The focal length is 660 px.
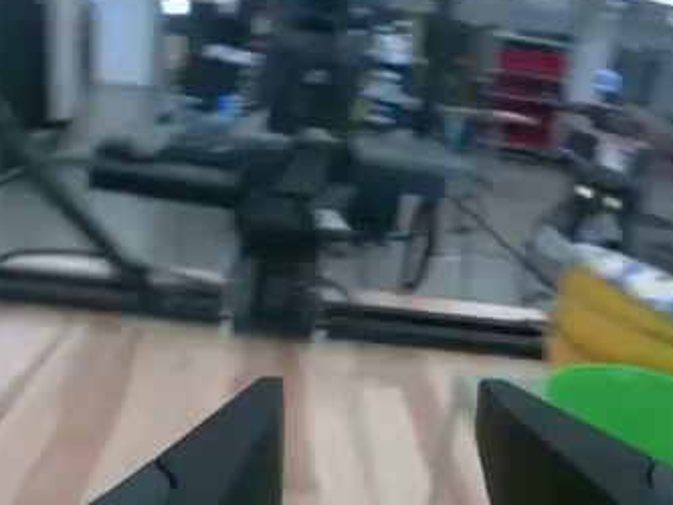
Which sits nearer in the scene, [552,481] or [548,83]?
[552,481]

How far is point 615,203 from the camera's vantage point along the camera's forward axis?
3.686 m

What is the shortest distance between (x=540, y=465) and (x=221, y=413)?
0.043 m

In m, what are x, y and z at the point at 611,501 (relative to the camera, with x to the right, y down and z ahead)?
(0.028, 0.025, 0.066)

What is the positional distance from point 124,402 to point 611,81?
4732 mm

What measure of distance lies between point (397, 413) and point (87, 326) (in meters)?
0.349

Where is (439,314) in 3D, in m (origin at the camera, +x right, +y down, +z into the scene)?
(0.135, 0.082, 0.869)

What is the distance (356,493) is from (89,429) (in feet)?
0.740

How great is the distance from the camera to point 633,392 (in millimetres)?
308

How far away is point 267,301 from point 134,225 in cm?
45.3

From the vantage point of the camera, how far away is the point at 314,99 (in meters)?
0.571

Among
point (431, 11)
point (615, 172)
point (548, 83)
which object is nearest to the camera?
point (431, 11)

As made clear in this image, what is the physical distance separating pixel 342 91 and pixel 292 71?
0.165 ft

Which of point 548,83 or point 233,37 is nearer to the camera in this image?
point 233,37

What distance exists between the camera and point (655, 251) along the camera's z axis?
4073 mm

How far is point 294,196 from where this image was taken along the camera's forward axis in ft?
2.410

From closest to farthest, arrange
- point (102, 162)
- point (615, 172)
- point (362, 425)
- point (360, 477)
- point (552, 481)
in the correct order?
1. point (552, 481)
2. point (360, 477)
3. point (362, 425)
4. point (102, 162)
5. point (615, 172)

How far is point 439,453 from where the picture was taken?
1.897 ft

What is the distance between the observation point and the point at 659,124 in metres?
4.606

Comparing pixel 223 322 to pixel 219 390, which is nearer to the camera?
pixel 219 390

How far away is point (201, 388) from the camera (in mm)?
620

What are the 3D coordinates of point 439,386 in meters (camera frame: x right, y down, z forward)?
(0.110, 0.144, 0.702)

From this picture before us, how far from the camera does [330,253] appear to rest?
2.504 ft
